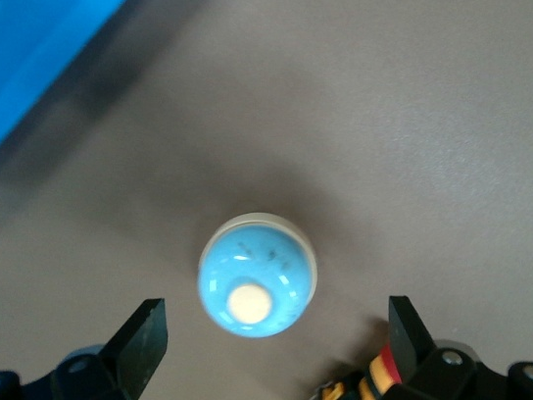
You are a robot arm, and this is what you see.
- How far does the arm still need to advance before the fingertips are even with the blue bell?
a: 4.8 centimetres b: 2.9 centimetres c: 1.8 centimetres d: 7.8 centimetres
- c
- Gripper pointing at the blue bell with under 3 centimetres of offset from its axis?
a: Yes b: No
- a
